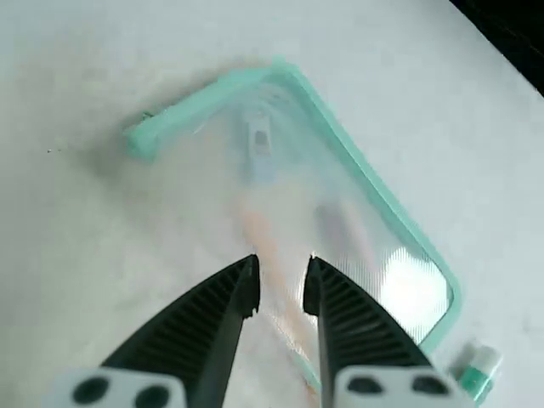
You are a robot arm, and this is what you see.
sensor-to-pixel (212, 251) distance (m) = 0.25
pixel (423, 118) z distance from camera (m) = 0.33
pixel (507, 223)–pixel (282, 333) distance (m) = 0.23
depth order pixel (387, 165) vs pixel (154, 32) - farther = pixel (387, 165)
pixel (507, 223) range from camera (m) = 0.34
foreground pick, pixel (70, 385) vs pixel (282, 333) = pixel (70, 385)
